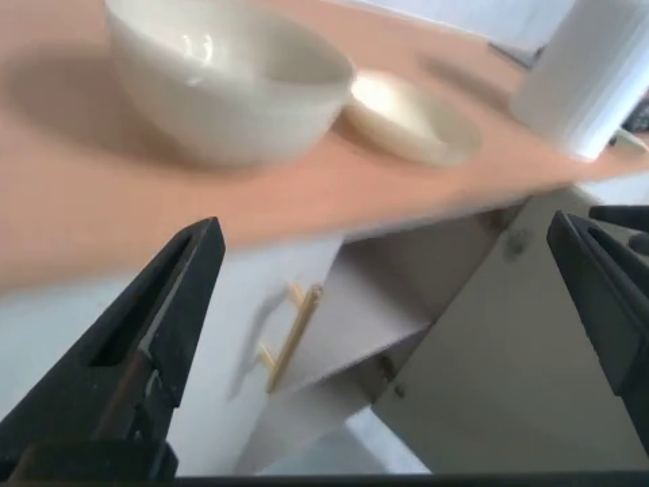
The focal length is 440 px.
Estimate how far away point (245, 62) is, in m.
0.300
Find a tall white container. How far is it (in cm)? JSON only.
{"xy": [601, 68], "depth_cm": 51.0}
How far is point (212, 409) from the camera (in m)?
0.410
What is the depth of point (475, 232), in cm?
65.9
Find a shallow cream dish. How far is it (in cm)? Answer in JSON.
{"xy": [413, 115], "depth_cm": 45.3}
